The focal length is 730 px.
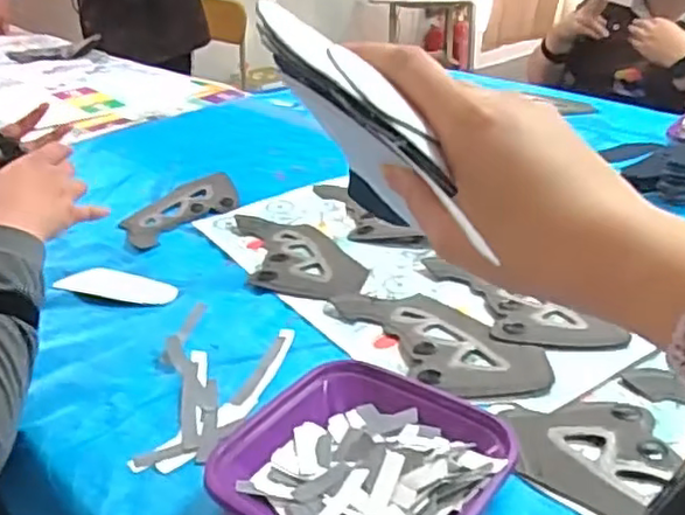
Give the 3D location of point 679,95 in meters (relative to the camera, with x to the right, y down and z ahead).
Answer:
(0.537, -0.259, 1.175)

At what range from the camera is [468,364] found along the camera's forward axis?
25.06 inches

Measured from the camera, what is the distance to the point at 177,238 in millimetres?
854

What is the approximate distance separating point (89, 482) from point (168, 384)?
0.378 ft

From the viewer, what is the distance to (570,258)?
0.249 m

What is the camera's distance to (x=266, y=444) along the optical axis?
54.6cm

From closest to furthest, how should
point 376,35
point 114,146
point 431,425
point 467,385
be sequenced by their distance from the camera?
1. point 431,425
2. point 467,385
3. point 114,146
4. point 376,35

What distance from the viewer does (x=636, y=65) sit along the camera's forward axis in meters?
1.233

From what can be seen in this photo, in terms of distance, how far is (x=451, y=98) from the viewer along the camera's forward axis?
268 millimetres

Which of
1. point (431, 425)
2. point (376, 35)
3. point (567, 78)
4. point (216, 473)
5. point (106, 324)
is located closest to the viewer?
point (216, 473)

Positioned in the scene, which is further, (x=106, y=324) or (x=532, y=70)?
(x=532, y=70)

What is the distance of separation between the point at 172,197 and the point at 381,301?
1.144ft

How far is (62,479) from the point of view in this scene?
21.47 inches

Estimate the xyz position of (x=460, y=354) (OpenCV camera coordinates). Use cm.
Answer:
(10.3, 8.5, 64.9)

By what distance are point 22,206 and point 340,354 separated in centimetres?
30.5

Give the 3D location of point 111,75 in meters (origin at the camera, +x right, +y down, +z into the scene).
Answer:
(-0.431, -0.339, 1.349)

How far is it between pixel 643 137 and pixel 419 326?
58.3cm

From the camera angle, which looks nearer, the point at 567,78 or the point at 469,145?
the point at 469,145

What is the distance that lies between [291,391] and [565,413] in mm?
213

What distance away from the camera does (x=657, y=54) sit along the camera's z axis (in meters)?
1.169

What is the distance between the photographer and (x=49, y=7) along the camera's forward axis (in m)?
1.810

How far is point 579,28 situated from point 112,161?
0.789 m

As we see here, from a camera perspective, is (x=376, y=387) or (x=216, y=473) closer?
(x=216, y=473)
